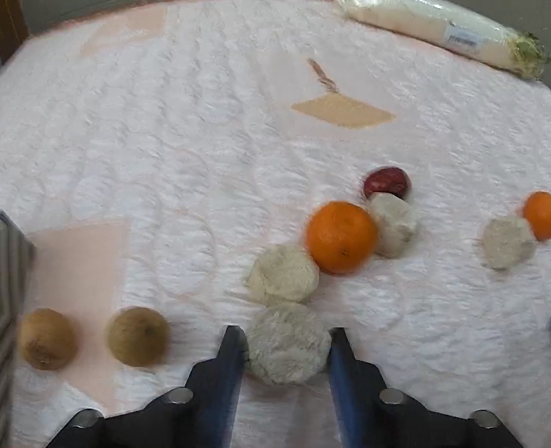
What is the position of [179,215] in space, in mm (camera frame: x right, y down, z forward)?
(-49, -5, 159)

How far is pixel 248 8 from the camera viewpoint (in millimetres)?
355

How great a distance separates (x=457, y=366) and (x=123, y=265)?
167 millimetres

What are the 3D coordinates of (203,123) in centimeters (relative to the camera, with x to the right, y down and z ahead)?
(-4.8, -6.8, 20.3)

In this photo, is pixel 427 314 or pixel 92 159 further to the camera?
pixel 92 159

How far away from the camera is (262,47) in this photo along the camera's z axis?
27.9 centimetres

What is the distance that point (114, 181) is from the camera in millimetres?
171

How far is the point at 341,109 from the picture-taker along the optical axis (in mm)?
223

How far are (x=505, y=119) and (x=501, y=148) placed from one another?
69mm

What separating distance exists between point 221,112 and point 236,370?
0.172 meters

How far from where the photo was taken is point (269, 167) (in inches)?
7.17

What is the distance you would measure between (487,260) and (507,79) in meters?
0.350

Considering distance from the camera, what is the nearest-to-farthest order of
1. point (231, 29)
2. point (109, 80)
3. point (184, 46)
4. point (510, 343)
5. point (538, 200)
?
1. point (510, 343)
2. point (538, 200)
3. point (109, 80)
4. point (184, 46)
5. point (231, 29)

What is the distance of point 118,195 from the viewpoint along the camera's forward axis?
0.165 meters

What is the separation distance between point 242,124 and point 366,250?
0.120 metres

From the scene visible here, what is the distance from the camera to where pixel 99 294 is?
0.431ft

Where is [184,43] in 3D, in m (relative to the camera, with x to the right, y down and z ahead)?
(-0.094, -0.188, 0.282)

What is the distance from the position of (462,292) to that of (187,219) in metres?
0.148

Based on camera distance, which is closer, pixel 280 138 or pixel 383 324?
pixel 383 324

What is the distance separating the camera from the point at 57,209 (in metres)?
0.158

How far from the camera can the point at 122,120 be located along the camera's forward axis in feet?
0.671

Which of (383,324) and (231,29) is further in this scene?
(231,29)

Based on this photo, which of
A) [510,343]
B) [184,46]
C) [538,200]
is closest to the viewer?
[510,343]
